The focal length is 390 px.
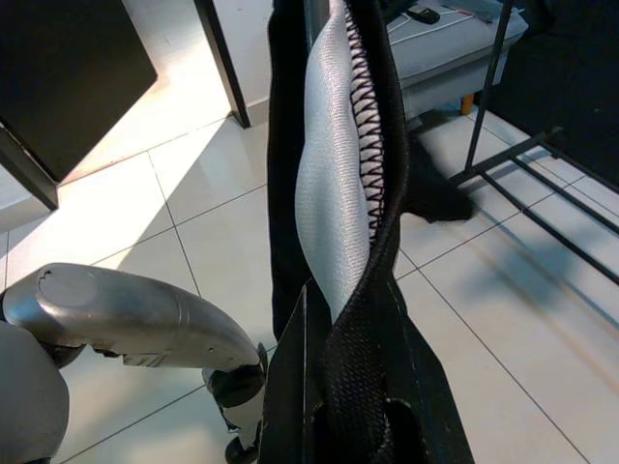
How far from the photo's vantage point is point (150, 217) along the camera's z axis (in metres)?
1.27

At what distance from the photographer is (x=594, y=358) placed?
801 millimetres

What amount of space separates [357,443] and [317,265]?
0.096ft

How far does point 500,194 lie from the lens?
1094mm

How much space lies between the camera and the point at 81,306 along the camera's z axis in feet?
1.11

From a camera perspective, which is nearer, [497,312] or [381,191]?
[381,191]

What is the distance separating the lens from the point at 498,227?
1.03m

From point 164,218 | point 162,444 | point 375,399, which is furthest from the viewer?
point 164,218

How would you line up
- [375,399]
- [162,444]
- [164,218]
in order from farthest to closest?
[164,218], [162,444], [375,399]

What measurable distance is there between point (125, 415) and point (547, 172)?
49.93 inches

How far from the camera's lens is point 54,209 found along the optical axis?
4.553 feet

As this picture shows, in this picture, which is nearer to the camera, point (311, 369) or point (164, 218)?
point (311, 369)

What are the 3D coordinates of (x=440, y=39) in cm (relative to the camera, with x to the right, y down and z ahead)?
(34.9, -50.2, 105.1)

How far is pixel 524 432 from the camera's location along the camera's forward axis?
0.74 m

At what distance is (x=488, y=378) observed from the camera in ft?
2.66

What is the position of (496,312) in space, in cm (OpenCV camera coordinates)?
(42.4, 19.9, 88.8)

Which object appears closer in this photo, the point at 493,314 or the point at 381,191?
the point at 381,191

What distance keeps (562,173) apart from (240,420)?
1.08 m

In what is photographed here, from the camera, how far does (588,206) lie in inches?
40.40

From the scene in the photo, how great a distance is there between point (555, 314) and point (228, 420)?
73.3 cm

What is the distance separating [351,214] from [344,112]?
0.092 ft

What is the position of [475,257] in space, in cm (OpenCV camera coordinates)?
(41.3, 8.1, 98.0)

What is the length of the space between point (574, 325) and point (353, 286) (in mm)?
988
